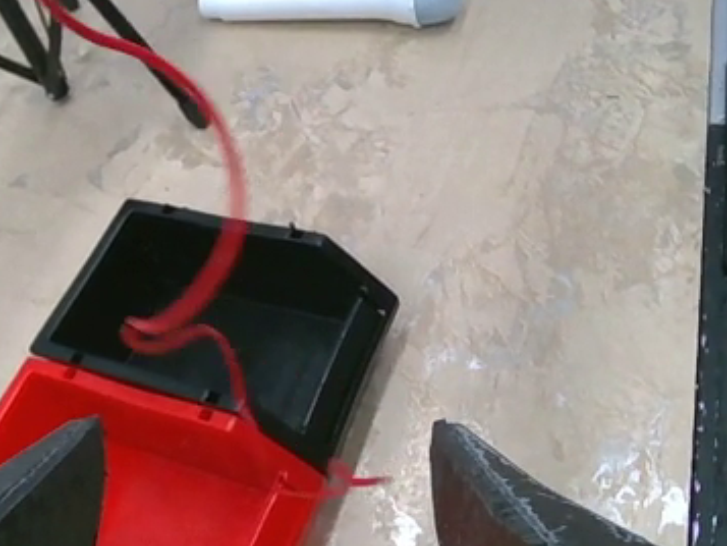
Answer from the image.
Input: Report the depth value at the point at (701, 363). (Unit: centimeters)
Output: 46.1
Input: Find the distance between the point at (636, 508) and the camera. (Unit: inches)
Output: 16.5
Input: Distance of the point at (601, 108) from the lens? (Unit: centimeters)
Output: 59.3
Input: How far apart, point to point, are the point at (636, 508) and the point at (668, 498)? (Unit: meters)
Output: 0.018
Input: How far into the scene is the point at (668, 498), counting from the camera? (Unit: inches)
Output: 16.5
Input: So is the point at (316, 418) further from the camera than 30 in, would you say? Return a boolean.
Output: False
